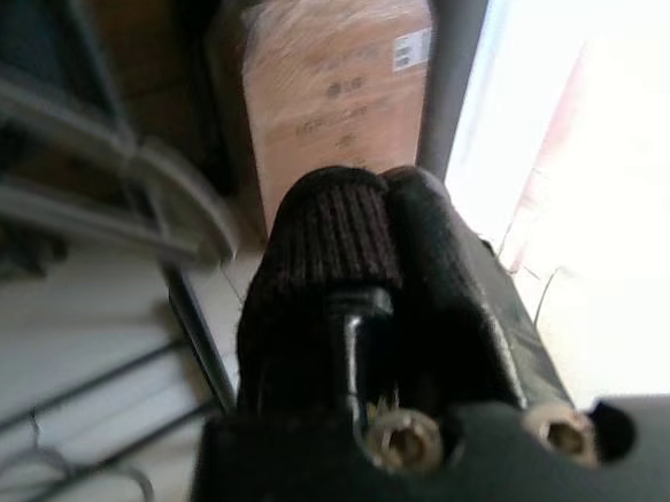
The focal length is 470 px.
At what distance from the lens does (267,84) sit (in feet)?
2.545

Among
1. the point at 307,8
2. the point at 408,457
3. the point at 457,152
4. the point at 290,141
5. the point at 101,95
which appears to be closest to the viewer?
the point at 408,457

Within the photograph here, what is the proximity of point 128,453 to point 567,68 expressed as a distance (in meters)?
1.046

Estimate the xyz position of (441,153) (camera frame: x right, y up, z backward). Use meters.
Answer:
(0.262, 0.240, -1.128)

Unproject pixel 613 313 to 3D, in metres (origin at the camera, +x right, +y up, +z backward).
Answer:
(0.542, -0.120, -0.907)

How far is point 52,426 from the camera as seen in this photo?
0.821m

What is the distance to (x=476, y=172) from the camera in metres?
1.136

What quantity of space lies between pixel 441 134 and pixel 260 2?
1.791 ft

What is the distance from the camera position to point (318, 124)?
34.65 inches

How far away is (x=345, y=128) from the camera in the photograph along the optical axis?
919 mm

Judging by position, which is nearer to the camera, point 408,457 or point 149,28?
point 408,457

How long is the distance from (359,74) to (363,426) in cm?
86.4

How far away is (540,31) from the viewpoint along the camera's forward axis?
862 mm

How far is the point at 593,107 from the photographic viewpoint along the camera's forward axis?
34.03 inches

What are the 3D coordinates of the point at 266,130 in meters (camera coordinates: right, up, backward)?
(-0.125, 0.219, -0.830)

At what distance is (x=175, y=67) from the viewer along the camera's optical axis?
88.8 centimetres

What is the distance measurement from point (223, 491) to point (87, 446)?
35.55 inches

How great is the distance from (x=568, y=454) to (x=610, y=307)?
1.000 m

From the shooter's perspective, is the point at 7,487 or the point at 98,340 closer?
the point at 7,487

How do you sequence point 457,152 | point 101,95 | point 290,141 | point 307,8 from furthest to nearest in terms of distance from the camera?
point 457,152, point 290,141, point 307,8, point 101,95

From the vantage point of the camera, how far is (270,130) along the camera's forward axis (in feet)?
2.740

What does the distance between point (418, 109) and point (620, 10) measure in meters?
0.388

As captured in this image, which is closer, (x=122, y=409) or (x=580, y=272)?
(x=122, y=409)
